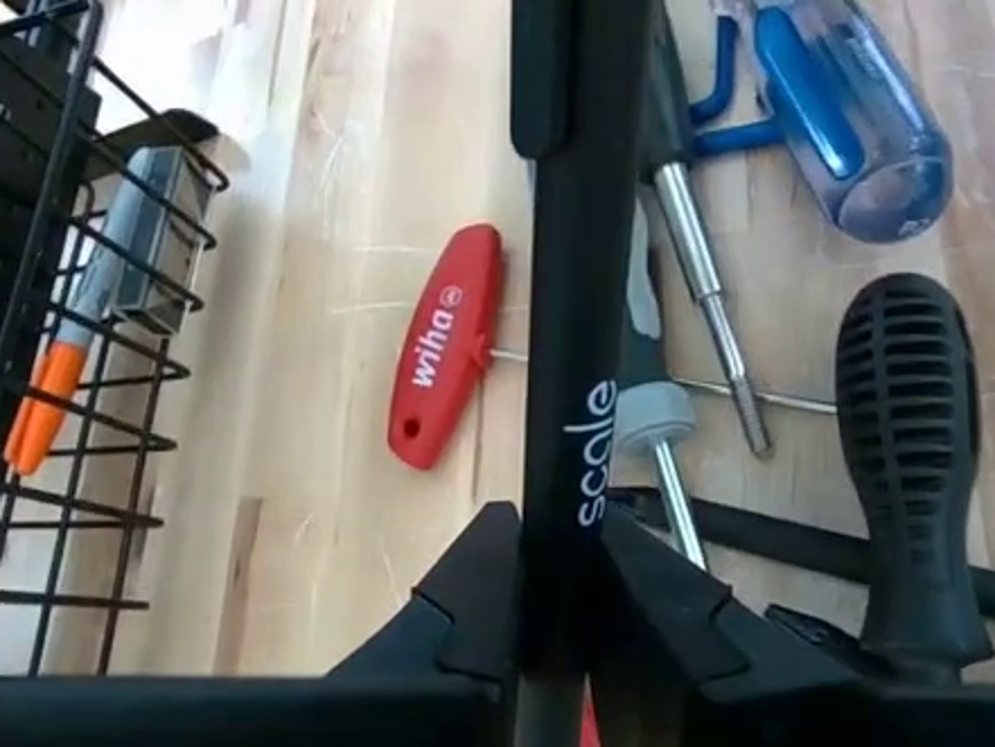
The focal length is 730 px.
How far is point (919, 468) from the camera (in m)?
0.145
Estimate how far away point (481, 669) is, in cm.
6.1
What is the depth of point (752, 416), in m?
0.184
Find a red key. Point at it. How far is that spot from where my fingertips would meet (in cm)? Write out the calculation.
Where the fingertips would meet: pixel (549, 541), depth: about 11.0 cm
Red key: pixel (445, 341), depth: about 21.9 cm
Ahead = object depth - fingertip depth = 21.9 - 11.0 = 10.9 cm
Right of the fingertips: about -2.1 cm
Down from the fingertips: about -4.0 cm
Distance = sqrt(ahead^2 + right^2 + down^2) = sqrt(10.9^2 + (-2.1)^2 + (-4.0)^2) = 11.8 cm
